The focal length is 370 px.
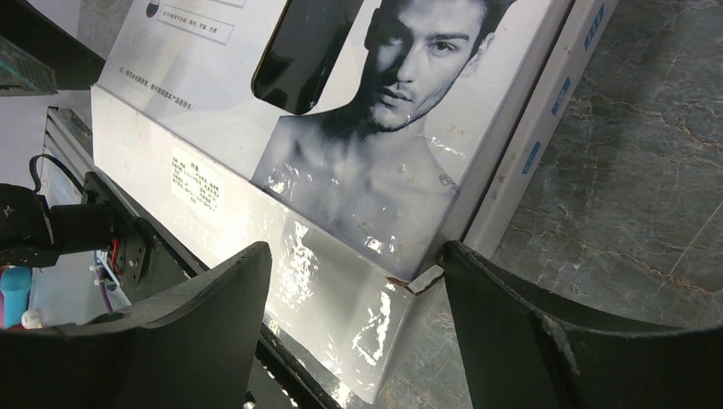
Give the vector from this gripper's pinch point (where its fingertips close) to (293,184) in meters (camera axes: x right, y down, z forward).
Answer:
(-0.027, -0.026, 0.007)

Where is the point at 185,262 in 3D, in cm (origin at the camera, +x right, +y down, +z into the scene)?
(-19.8, 6.4, 41.7)

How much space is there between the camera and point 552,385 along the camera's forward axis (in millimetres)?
65

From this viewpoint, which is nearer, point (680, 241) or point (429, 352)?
point (680, 241)

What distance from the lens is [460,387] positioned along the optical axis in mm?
230

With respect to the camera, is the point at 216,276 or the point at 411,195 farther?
the point at 411,195

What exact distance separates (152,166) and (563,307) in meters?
0.22

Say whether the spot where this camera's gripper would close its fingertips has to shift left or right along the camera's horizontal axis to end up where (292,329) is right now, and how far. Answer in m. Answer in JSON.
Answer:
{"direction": "left", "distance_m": 0.029}

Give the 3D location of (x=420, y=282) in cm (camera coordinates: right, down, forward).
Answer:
(2.2, 2.7, 13.1)

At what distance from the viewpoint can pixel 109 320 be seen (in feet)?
0.24

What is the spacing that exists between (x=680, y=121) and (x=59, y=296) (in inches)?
34.60

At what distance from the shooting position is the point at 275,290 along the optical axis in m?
0.17

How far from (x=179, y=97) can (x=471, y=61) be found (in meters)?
0.16

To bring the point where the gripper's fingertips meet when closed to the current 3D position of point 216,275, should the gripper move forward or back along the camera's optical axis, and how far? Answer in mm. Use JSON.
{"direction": "back", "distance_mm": 46}

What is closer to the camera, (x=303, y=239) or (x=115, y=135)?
(x=303, y=239)

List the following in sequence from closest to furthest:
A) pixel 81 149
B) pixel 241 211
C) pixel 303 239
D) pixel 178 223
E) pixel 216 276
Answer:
pixel 216 276
pixel 303 239
pixel 241 211
pixel 178 223
pixel 81 149

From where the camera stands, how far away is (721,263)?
15.8 centimetres

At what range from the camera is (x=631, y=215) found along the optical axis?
17.5 centimetres

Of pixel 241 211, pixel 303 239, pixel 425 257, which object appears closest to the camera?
pixel 425 257

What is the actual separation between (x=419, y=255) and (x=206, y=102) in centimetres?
13.7

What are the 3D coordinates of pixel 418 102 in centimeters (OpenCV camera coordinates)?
(2.1, -3.8, 13.4)

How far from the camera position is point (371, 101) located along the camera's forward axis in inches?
5.65

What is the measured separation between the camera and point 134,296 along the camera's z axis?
0.47 meters

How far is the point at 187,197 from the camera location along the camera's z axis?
199 millimetres

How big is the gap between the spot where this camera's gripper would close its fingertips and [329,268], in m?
0.01

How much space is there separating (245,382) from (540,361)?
0.292 ft

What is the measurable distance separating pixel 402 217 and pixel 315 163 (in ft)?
0.15
